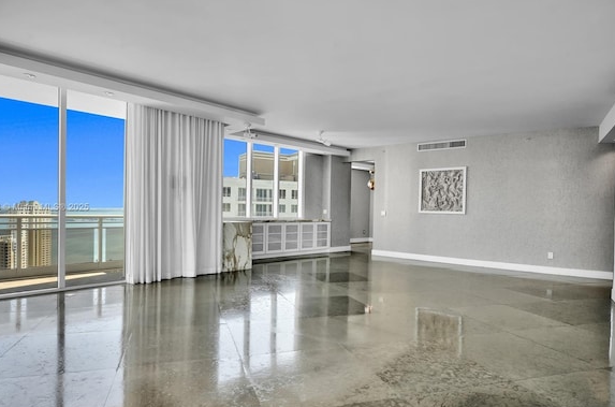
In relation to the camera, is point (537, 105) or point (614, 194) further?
point (614, 194)

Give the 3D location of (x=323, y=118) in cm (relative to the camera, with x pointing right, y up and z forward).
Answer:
(31, 169, 733)

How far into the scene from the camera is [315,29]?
3.54 metres

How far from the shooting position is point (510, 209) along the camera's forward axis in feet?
27.7

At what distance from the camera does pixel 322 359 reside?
3.09 meters

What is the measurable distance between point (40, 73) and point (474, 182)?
8677mm

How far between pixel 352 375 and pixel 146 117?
16.9ft

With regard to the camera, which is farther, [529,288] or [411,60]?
[529,288]

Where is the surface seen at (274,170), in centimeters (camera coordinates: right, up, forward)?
(-94, 93, 1021)

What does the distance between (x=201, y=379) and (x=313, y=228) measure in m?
7.91

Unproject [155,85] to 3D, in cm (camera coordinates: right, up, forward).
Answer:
(-224, 173, 531)

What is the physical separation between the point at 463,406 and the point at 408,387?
37 cm

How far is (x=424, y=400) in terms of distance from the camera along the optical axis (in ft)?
8.09

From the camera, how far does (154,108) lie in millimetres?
6038

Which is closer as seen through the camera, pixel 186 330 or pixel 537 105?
pixel 186 330

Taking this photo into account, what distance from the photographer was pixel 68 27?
348cm

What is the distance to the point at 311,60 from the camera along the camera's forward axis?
433 centimetres

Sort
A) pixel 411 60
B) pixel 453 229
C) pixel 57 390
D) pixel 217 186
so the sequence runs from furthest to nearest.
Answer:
pixel 453 229, pixel 217 186, pixel 411 60, pixel 57 390

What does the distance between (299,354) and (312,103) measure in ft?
14.0

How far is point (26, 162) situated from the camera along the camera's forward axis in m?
5.37

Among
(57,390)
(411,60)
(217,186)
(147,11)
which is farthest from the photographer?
(217,186)

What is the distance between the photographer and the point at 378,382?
2.69 meters

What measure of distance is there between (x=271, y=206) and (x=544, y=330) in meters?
7.18
